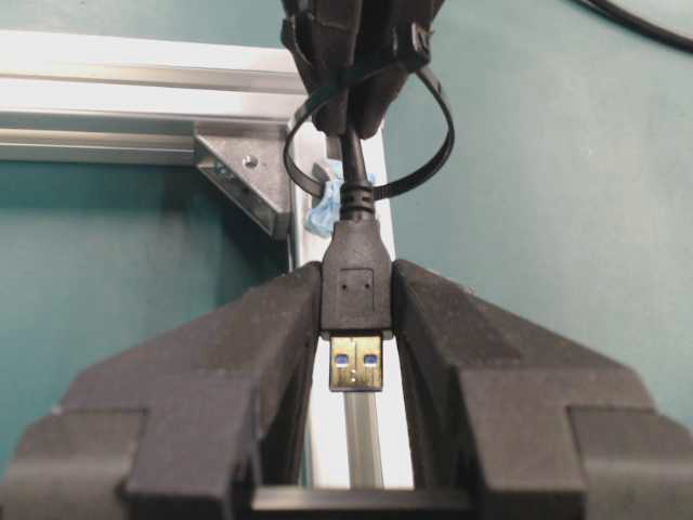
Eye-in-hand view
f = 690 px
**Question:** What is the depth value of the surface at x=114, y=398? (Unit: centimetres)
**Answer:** About 8.7 centimetres

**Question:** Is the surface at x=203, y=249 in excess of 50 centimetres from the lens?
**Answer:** Nope

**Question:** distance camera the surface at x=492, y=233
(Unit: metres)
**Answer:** About 0.249 metres

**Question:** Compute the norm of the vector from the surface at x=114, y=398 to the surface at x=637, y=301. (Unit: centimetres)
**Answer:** About 21.0 centimetres

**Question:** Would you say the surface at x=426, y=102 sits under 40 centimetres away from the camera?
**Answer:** Yep

